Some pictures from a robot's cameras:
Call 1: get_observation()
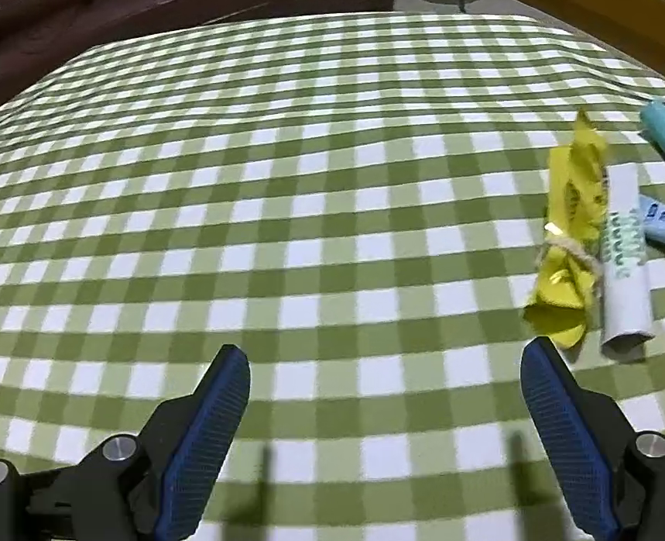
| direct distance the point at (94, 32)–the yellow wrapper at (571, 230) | 160 centimetres |
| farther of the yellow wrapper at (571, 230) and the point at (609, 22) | The point at (609, 22) |
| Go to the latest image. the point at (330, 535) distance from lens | 12 centimetres |
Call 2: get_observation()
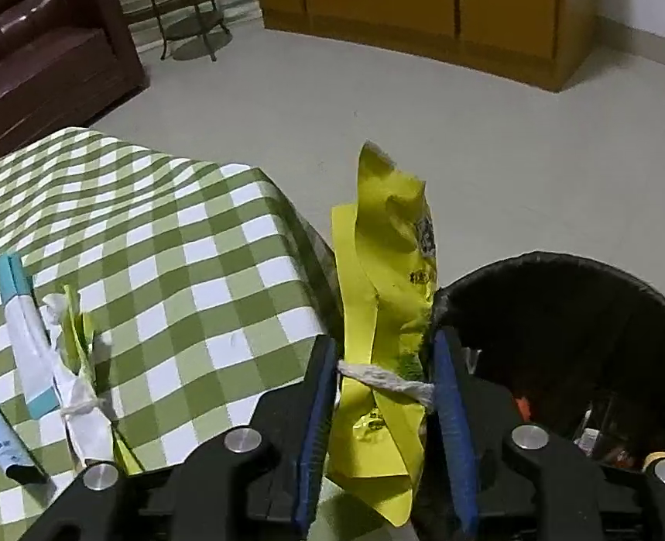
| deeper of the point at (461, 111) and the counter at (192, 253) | The point at (461, 111) |
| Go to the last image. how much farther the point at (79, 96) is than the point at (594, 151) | 47 centimetres |
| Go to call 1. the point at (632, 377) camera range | 14 centimetres |
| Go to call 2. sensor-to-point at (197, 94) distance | 161 centimetres |
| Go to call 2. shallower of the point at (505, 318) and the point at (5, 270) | The point at (5, 270) |
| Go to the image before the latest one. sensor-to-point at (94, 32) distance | 127 centimetres |
